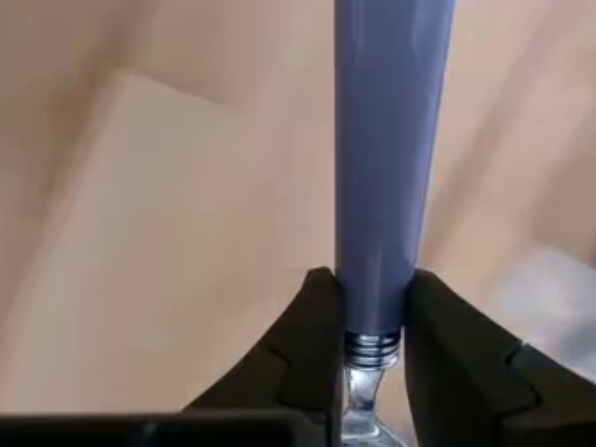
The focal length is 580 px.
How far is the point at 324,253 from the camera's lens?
19.4 cm

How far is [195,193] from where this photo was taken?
15.8 centimetres

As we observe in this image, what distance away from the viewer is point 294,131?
0.539 feet

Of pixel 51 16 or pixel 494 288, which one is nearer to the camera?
pixel 51 16

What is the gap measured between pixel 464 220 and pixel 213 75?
123mm

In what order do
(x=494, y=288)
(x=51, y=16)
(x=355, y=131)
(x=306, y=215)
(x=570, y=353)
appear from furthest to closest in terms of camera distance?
1. (x=570, y=353)
2. (x=494, y=288)
3. (x=306, y=215)
4. (x=51, y=16)
5. (x=355, y=131)

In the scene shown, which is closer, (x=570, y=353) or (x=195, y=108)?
(x=195, y=108)

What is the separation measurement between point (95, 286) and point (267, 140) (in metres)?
0.060

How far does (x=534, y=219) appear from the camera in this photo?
0.248 metres

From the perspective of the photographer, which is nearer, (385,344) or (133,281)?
(385,344)

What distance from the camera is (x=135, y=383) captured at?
0.179 metres

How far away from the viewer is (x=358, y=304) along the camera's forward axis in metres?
0.095

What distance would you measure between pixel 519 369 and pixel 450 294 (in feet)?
0.089

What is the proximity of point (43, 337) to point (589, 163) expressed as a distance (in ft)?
0.741

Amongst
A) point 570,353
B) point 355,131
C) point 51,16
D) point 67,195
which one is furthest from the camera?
point 570,353

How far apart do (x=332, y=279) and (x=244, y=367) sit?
0.113 feet

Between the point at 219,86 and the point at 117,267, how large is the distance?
0.180 ft

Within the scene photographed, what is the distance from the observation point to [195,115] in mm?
147

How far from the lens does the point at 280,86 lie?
0.509 ft

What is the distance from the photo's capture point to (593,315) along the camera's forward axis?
1.070 feet

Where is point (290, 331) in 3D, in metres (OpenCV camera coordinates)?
(-0.001, 0.015, 0.080)

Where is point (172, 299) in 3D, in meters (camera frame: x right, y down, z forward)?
(-0.036, 0.022, 0.171)

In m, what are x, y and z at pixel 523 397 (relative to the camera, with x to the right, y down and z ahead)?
(0.024, 0.019, 0.062)
